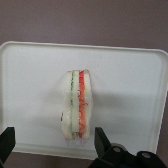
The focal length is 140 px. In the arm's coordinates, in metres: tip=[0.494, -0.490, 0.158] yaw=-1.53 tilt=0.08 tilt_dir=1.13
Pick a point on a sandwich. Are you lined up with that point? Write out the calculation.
Sandwich: pixel (77, 107)
Where the gripper would land: (62, 108)
Gap right in the picture ≈ 0.026 m
Gap up in the picture ≈ 0.004 m
Picture right, in the arm's axes = (cos(yaw), sin(yaw)) = (cos(-1.53), sin(-1.53)) = (0.041, -0.999)
Picture up, in the arm's axes = (-sin(yaw), cos(yaw)) = (0.999, 0.041)
Move = gap right × picture right + gap up × picture up = 0.026 × (0.041, -0.999) + 0.004 × (0.999, 0.041) = (0.005, -0.026) m
Goal = tip + move = (0.494, -0.490) + (0.005, -0.026) = (0.499, -0.516) m
Distance to move = √(0.005² + (-0.026)²) = 0.026 m
Lined up (within 0.02 m)? 0.026 ≥ 0.02, so no
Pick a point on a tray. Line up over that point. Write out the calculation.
Tray: pixel (23, 87)
Where the gripper would land: (62, 108)
Gap right in the picture ≈ -0.097 m
Gap up in the picture ≈ 0.030 m
Picture right, in the arm's axes = (cos(yaw), sin(yaw)) = (cos(-1.53), sin(-1.53)) = (0.041, -0.999)
Picture up, in the arm's axes = (-sin(yaw), cos(yaw)) = (0.999, 0.041)
Move = gap right × picture right + gap up × picture up = -0.097 × (0.041, -0.999) + 0.030 × (0.999, 0.041) = (0.026, 0.098) m
Goal = tip + move = (0.494, -0.490) + (0.026, 0.098) = (0.520, -0.392) m
Distance to move = √(0.026² + 0.098²) = 0.101 m
Already lined up (within 0.02 m)? 0.101 ≥ 0.02, so no
